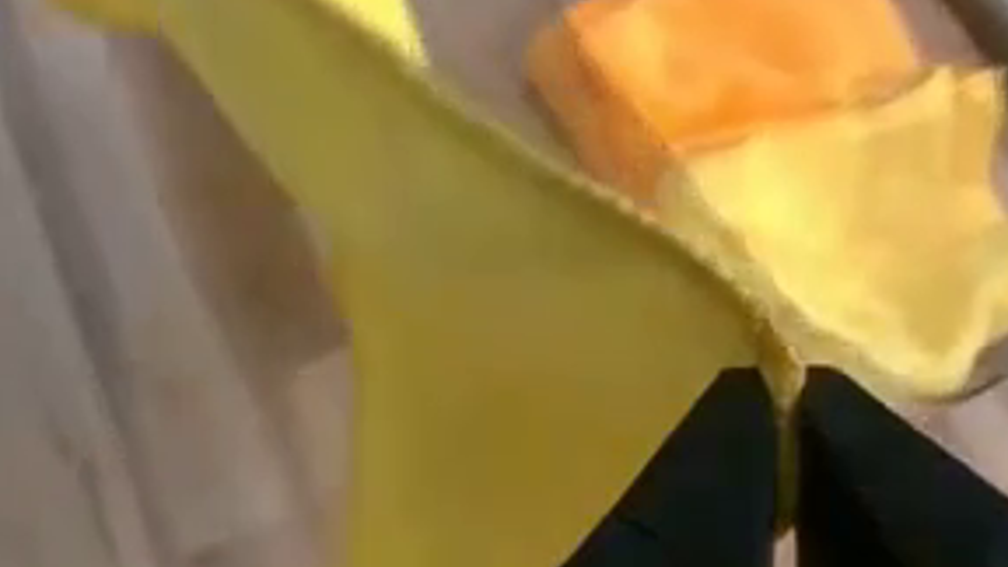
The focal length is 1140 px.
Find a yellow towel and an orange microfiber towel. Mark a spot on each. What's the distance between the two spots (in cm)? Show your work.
Yellow towel: at (845, 204), depth ≈ 44.3 cm
Orange microfiber towel: at (712, 50), depth ≈ 46.6 cm
Gap across the image ≈ 8.2 cm
Depth gap = 46.6 − 44.3 = 2.3 cm
Total distance = √(gap across the image² + depth gap²) = √(8.2² + 2.3²) = 8.5 cm
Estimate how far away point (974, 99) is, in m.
0.484
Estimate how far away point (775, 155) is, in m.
0.436
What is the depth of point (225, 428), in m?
0.399
